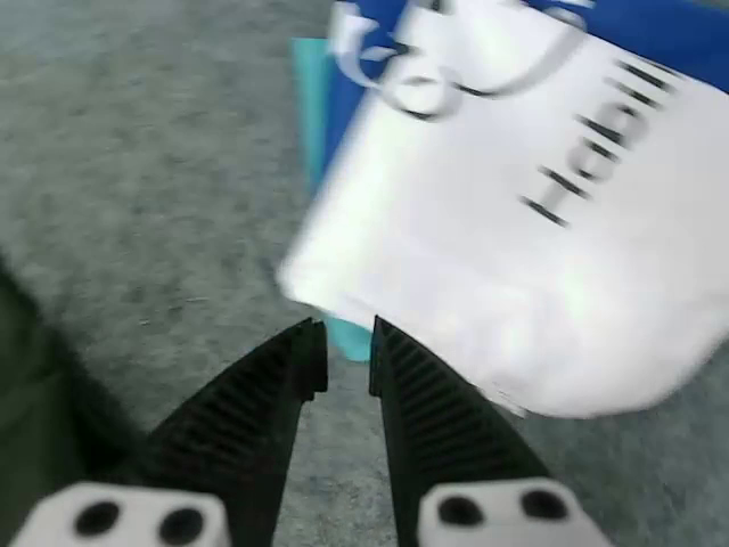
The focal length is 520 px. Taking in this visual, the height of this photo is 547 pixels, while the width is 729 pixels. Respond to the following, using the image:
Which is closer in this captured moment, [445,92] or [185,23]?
[445,92]

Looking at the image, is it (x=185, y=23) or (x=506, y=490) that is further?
(x=185, y=23)

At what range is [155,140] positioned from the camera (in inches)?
9.45

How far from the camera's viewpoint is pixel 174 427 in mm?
93

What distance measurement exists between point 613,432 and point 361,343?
14.1 cm

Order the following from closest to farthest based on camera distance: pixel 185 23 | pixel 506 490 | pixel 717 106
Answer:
pixel 506 490 < pixel 717 106 < pixel 185 23

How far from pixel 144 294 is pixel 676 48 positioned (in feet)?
0.83

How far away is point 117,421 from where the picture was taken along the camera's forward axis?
0.867ft

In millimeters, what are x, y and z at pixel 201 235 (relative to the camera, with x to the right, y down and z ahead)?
(-75, -15, 246)

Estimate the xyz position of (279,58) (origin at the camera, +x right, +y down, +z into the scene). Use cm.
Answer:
(-3.5, -9.3, 23.3)

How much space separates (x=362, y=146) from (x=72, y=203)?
15.0cm

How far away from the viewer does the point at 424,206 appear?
0.19 meters

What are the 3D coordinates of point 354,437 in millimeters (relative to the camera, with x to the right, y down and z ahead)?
(-2, 86, 263)

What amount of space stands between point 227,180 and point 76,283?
9.0 centimetres

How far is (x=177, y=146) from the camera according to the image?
9.45 inches

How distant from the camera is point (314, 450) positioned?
0.27 metres

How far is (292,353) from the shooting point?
0.12 metres

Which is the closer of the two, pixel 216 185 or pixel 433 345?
pixel 433 345

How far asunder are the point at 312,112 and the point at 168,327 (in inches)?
4.93

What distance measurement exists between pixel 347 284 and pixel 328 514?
0.493ft

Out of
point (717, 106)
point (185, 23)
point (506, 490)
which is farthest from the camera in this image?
point (185, 23)

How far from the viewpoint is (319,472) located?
0.27 metres

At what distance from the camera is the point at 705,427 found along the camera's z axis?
263 mm
